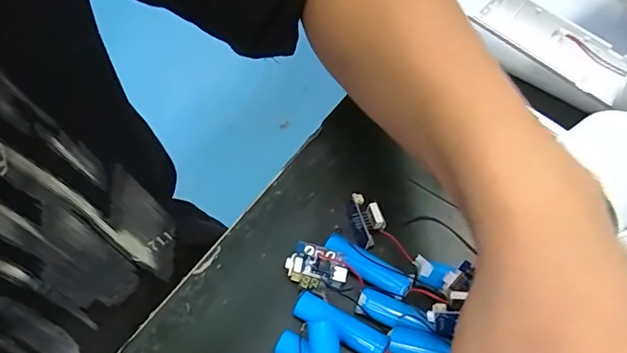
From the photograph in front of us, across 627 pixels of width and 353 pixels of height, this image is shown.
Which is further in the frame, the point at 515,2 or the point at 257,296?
the point at 515,2

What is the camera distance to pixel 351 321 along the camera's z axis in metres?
0.244

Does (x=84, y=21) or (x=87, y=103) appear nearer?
(x=84, y=21)

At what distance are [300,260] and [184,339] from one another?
7.4cm

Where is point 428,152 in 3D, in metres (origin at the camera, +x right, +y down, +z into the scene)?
(0.047, -0.010, 0.199)

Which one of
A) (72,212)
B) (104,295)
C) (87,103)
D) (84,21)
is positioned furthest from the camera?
(104,295)

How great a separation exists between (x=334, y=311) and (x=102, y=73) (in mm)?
168

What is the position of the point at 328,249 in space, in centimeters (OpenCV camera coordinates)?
(0.8, 4.0, 26.1)

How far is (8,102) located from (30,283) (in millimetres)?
109

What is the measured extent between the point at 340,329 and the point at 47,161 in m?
0.176

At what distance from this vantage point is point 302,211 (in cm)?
29.1

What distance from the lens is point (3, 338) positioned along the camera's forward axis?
0.276 m

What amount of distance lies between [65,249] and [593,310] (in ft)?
0.888

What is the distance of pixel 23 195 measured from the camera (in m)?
0.255

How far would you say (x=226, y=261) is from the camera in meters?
0.274

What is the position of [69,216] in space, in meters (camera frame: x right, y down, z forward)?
(-0.140, 0.023, 0.279)

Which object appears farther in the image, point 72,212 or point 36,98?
point 72,212

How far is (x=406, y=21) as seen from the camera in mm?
227

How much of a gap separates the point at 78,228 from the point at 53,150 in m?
0.054

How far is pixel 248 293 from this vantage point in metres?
0.265

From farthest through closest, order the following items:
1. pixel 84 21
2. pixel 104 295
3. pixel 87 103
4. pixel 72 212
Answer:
1. pixel 104 295
2. pixel 72 212
3. pixel 87 103
4. pixel 84 21

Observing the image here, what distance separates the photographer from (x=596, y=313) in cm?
14.2

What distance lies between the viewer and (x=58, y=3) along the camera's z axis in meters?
0.215
